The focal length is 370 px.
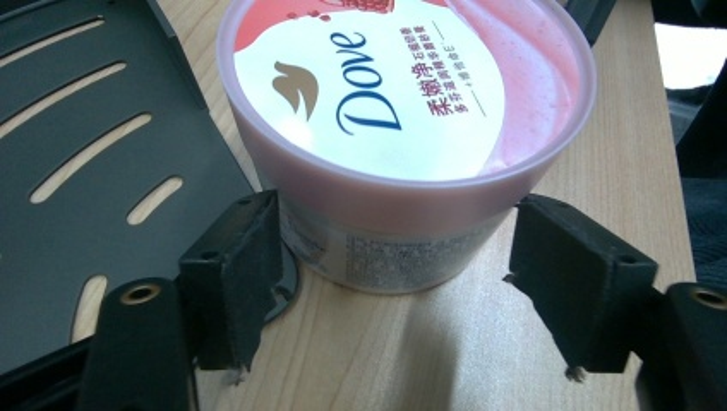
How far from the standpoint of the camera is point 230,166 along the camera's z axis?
0.152 metres

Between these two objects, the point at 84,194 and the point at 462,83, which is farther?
the point at 84,194

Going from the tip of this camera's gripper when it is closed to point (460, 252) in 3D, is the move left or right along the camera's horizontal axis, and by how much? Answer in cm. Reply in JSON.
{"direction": "right", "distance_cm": 1.8}

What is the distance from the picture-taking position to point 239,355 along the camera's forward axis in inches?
2.79

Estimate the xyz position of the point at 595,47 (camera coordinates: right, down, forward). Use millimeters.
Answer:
(136, -92, 213)

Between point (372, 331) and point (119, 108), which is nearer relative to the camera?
point (372, 331)

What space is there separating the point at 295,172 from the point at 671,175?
176 mm

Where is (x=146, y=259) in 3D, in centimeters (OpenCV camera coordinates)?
(-7.6, 1.9, 13.0)

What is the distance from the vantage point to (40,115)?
0.162 metres

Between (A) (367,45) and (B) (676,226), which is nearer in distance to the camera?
(A) (367,45)

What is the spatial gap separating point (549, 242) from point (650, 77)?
0.183m

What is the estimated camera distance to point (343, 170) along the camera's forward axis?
75mm

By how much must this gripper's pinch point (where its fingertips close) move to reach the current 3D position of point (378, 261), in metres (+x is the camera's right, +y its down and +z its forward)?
(-0.006, 0.009, -0.008)

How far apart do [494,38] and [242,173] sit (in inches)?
4.08

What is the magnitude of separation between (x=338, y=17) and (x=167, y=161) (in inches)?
3.81

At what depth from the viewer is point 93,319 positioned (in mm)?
119

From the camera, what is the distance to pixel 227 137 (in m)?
0.162

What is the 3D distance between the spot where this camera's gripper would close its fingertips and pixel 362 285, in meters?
0.025

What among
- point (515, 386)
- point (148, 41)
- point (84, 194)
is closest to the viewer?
point (515, 386)

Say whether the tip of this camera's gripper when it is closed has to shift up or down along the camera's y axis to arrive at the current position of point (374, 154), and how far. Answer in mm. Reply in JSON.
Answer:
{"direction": "up", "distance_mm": 17}

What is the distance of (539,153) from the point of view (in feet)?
0.259

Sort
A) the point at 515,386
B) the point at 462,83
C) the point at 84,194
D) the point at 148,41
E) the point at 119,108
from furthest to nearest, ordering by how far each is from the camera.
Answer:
the point at 148,41 > the point at 119,108 > the point at 84,194 > the point at 515,386 > the point at 462,83

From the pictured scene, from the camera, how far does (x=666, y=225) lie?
15.2cm

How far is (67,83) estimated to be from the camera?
17.3cm

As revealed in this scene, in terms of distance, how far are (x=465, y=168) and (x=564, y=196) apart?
0.103 m

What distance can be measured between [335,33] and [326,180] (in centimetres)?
4.3

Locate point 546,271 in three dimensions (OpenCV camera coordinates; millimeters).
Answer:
(42, 15, 85)
